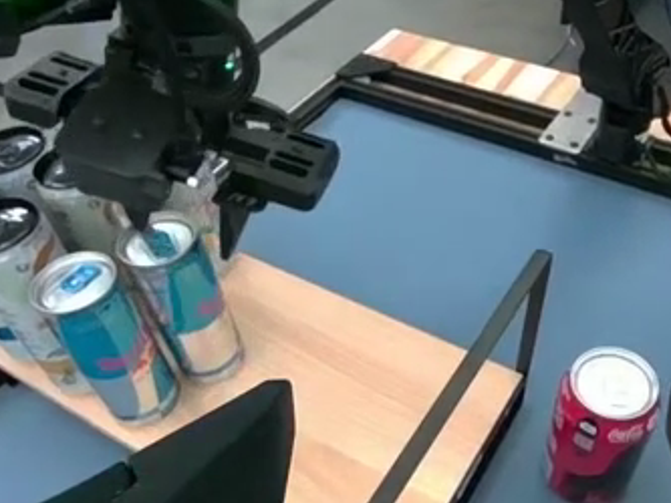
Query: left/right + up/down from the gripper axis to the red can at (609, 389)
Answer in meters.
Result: 0.108 metres to the right, 0.140 metres down.
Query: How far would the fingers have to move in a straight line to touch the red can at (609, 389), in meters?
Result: Roughly 0.322 metres.
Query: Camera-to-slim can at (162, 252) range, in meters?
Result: Roughly 0.433 metres.
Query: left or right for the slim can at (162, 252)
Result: Left.
